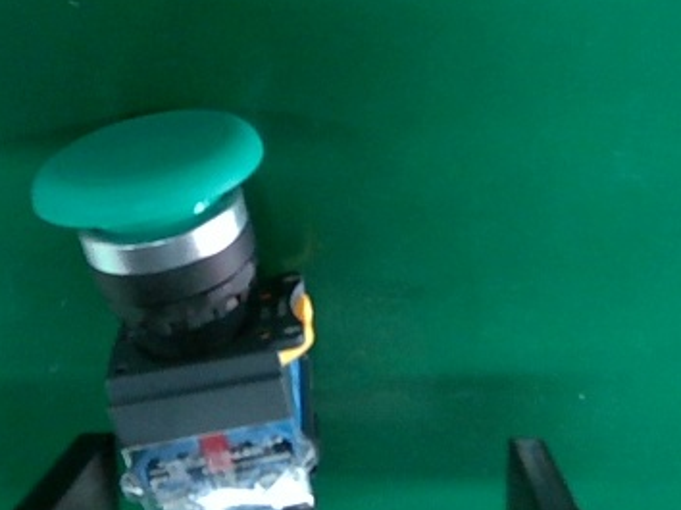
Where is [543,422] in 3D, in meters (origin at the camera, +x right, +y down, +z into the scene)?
(0.047, 0.038, 0.174)

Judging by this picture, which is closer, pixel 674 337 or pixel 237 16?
pixel 237 16

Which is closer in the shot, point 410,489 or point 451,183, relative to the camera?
point 451,183

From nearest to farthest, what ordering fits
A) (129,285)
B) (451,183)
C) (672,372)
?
(129,285)
(451,183)
(672,372)

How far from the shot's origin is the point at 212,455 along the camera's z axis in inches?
5.52

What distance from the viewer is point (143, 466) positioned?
139 mm

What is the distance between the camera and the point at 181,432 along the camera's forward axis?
135mm

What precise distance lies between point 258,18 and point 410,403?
9.0 centimetres

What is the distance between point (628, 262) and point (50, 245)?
120 mm

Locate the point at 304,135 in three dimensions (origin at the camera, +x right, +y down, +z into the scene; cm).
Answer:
(-0.7, -2.3, 14.4)

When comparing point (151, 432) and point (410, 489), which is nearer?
point (151, 432)

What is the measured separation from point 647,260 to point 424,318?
50 millimetres

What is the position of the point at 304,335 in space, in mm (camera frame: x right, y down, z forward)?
(-6, 15, 138)

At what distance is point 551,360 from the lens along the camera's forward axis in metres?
0.167

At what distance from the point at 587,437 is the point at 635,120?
7.6cm

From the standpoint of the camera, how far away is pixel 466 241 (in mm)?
155

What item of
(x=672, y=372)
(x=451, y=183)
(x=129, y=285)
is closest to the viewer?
(x=129, y=285)

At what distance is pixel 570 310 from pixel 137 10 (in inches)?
4.25

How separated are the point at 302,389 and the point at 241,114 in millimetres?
56

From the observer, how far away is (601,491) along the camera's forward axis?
0.599ft

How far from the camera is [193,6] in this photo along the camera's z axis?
0.436ft

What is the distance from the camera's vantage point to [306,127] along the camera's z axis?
14.3cm

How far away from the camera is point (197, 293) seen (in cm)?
13.0
